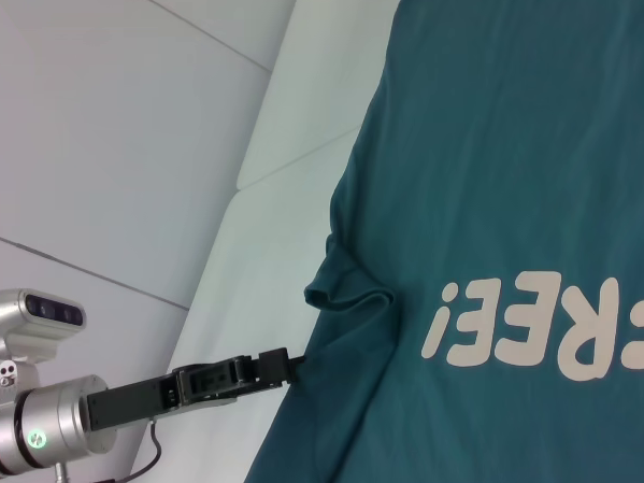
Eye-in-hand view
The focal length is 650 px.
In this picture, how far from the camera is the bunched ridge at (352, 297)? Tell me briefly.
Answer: Measured from the camera, the bunched ridge at (352, 297) is 19.1 in away.
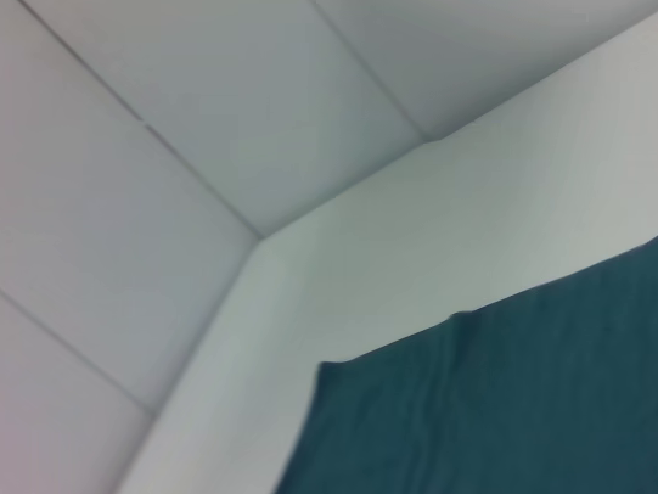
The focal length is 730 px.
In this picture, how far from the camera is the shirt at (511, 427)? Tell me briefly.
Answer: Measured from the camera, the shirt at (511, 427) is 20.1 in away.
